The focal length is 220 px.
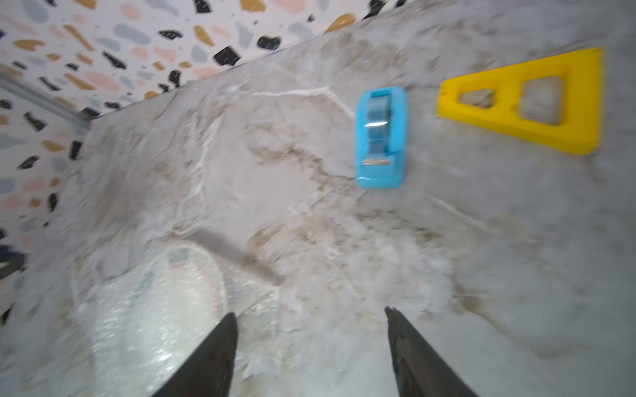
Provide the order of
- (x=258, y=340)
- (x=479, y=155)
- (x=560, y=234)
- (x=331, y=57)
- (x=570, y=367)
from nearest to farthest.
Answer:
1. (x=570, y=367)
2. (x=560, y=234)
3. (x=479, y=155)
4. (x=258, y=340)
5. (x=331, y=57)

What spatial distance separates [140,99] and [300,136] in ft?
1.74

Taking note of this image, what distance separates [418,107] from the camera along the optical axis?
26.8 cm

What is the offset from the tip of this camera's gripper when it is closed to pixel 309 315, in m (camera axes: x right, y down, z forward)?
(-0.005, 0.067, 0.143)

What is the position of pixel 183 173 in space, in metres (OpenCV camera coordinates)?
(-0.232, -0.039, 0.396)

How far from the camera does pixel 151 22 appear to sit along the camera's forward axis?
0.41 meters

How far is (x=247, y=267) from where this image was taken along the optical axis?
0.939 feet

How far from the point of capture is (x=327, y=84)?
33.5cm

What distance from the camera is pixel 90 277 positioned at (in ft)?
1.32

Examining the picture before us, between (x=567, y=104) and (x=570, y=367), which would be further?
(x=567, y=104)

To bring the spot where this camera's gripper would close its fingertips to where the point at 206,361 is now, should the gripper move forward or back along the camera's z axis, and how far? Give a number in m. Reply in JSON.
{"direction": "back", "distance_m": 0.027}

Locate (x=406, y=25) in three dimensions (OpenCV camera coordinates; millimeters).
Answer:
(131, -227, 316)

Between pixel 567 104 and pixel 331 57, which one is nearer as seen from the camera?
pixel 567 104

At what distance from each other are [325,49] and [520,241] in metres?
0.35

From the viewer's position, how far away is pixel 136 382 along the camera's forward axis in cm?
28.6

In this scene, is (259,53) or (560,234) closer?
(560,234)

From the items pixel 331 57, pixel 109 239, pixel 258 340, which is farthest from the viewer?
pixel 109 239

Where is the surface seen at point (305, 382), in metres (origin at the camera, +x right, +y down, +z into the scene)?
(-0.008, 0.171, 0.220)

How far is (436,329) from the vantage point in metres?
0.20

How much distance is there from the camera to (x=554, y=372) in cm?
16.2

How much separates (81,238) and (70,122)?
390mm

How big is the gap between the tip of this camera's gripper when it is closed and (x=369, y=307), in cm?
14.5

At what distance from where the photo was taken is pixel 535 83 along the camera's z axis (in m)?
0.23

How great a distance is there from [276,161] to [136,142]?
381 mm

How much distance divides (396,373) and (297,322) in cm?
17.3

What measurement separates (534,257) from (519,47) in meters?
0.21

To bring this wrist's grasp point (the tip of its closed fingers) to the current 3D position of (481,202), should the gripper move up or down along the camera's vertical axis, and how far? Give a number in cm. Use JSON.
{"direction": "up", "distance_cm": 4.6}
